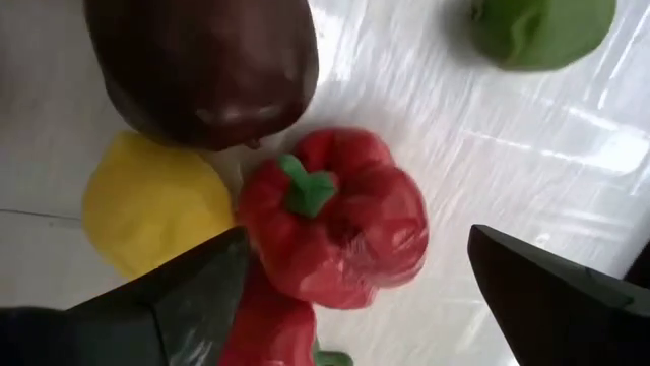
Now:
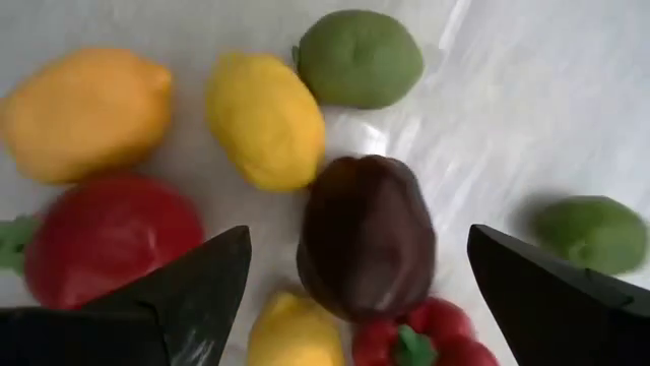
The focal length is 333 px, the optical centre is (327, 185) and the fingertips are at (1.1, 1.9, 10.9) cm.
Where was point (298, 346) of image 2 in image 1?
[150, 189]
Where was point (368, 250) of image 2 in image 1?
out of view
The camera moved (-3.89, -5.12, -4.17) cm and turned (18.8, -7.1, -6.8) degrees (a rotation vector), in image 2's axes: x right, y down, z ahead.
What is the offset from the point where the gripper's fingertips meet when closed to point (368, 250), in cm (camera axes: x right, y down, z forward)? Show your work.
Same point in image 1: out of view, so can't triangulate
Depth ≈ 13.4 cm
Right of the camera = (x - centre x) * depth / focal length = (368 - 327) * 13.4 / 333 = 1.6 cm
Down from the camera = (y - centre y) * depth / focal length = (250 - 185) * 13.4 / 333 = 2.6 cm
Offset = (right, down, depth) - fingertips = (1.6, 2.6, 13.4) - (1.1, 1.9, 10.9) = (0.5, 0.7, 2.5) cm
Would the fingertips close on that exact spot? no
